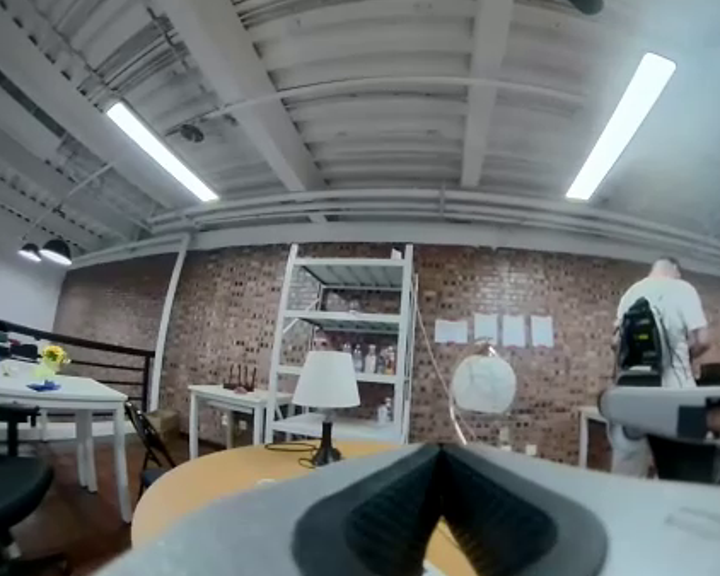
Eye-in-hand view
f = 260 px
### How far away does the surface at (389,120) sit from the point where this was shot? Reply in plain English.
It's roughly 1.73 m from the lens.

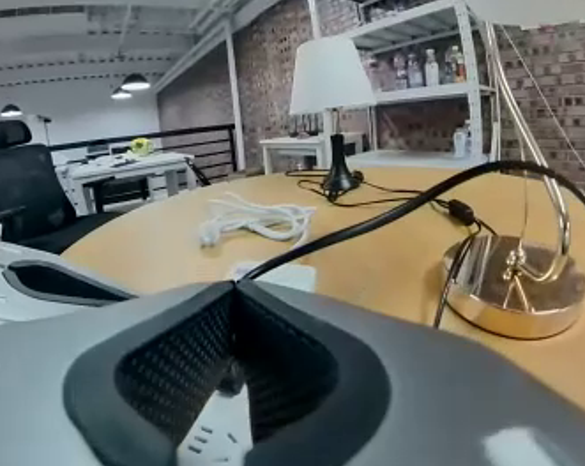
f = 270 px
### How far away does the surface at (106,43) sit from the point where this was shot? Reply in plain English.
It's roughly 2.51 m from the lens.

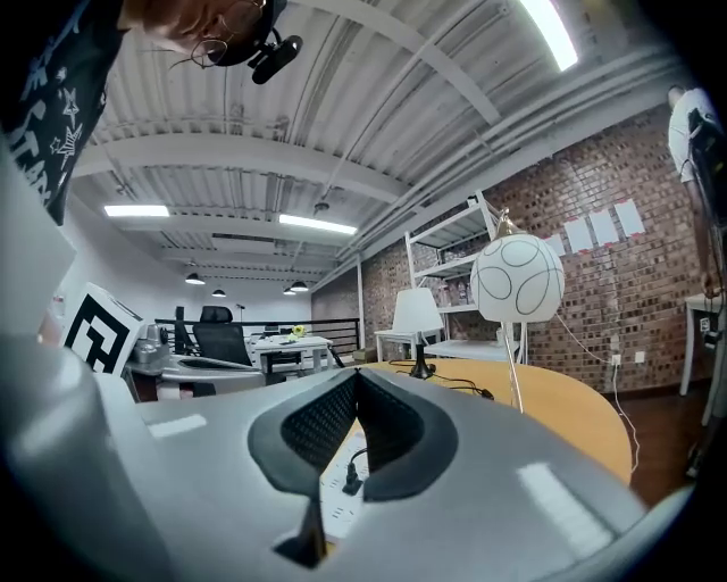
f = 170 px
### How far away does the surface at (492,322) sit from the point where this was shot? Reply in plain English.
It's roughly 1.48 m from the lens.

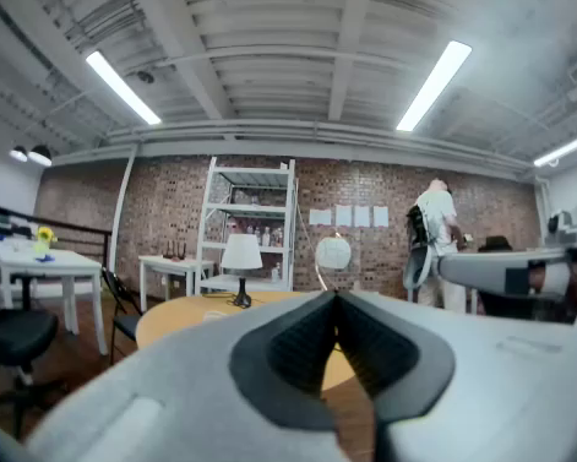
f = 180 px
### How far away does the surface at (430,108) sit from the point where this was shot? Reply in plain English.
It's roughly 1.53 m from the lens.

